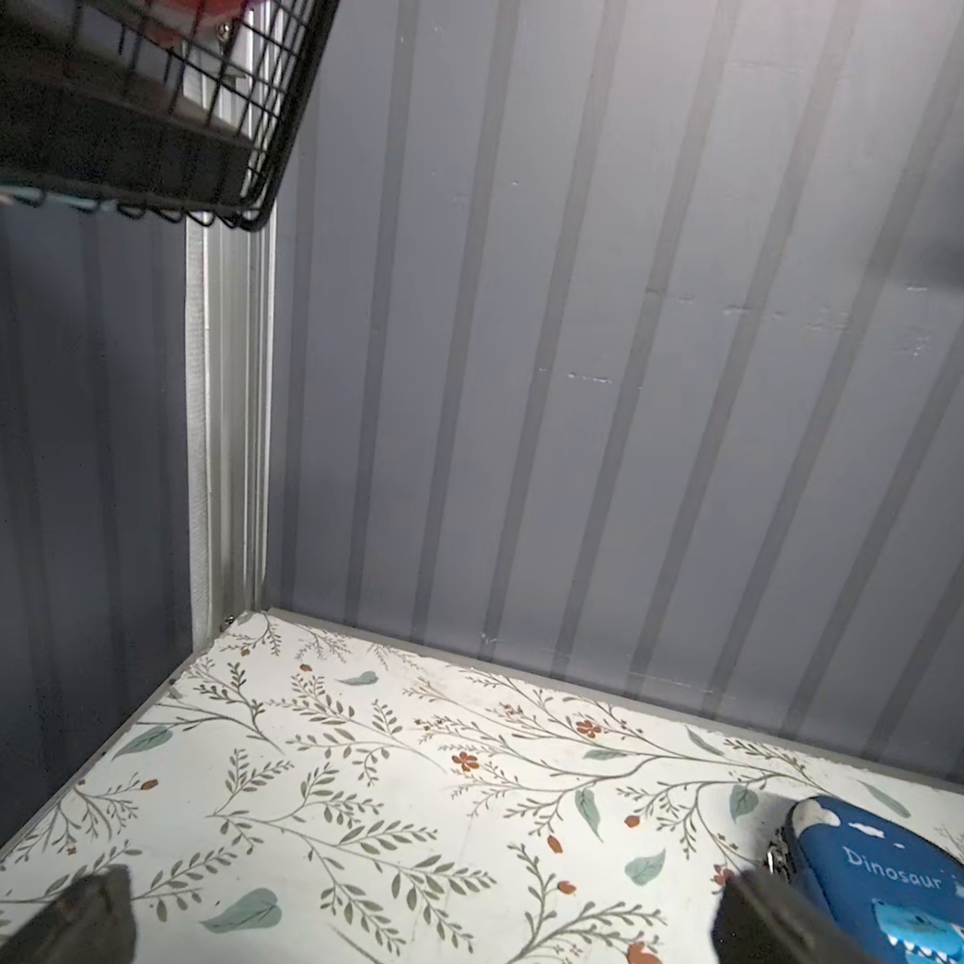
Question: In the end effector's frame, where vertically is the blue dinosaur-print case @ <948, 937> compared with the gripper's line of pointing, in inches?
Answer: 6.2 in down

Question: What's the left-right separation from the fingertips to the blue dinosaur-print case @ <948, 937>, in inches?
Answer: 8.6 in to the right

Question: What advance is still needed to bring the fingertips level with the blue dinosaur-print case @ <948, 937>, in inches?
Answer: 3.8 in

